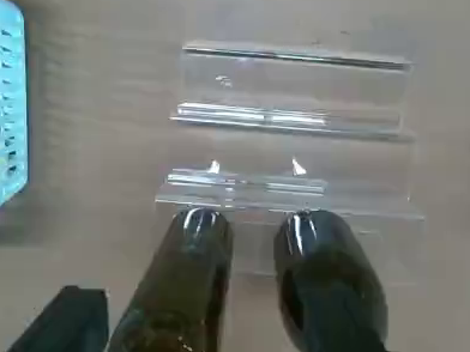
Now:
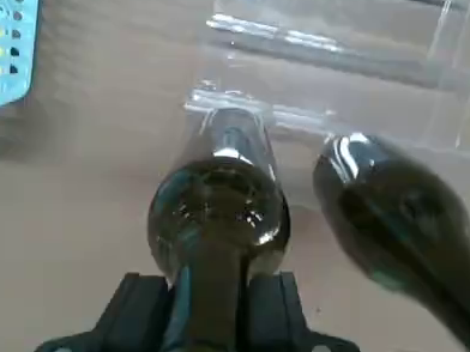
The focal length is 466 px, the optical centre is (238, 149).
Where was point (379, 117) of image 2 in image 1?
[342, 173]
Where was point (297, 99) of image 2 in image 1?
[266, 165]
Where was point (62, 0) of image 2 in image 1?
[47, 99]
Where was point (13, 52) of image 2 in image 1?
[10, 154]
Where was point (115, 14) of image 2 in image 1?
[95, 108]
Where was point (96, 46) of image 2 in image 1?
[81, 137]
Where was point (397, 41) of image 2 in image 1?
[350, 103]
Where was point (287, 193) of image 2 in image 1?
[267, 249]
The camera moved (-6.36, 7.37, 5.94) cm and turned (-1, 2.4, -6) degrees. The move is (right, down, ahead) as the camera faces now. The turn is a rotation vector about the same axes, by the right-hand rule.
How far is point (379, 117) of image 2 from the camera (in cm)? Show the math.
Same point in image 1: (342, 173)
Lens distortion: small
Corrected for the turn = (342, 173) rotated by (1, -2.4, 6) degrees = (319, 174)
Disparity in x = 319 - 379 = -60 px
Pixels from centre = 319 - 238 = 81 px
Depth = (focal length × move right - pixels from centre × move ahead) / disparity = (466 × (-6.36) - 81 × 5.94) / (-60) = (-2963.76 - 481.14) / (-60) = -3444.9 / (-60) = 57.4 cm
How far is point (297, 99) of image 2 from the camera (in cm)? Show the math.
Same point in image 1: (266, 165)
Lens distortion: small
Corrected for the turn = (266, 165) rotated by (1, -2.4, 6) degrees = (245, 159)
Disparity in y = 159 - 99 = 60 px
Pixels from centre = 159 - 149 = 10 px
Depth = (focal length × move down - pixels from centre × move ahead) / disparity = (466 × 7.37 - 10 × 5.94) / 60 = (3434.42 - 59.4) / 60 = 3375.02 / 60 = 56.3 cm
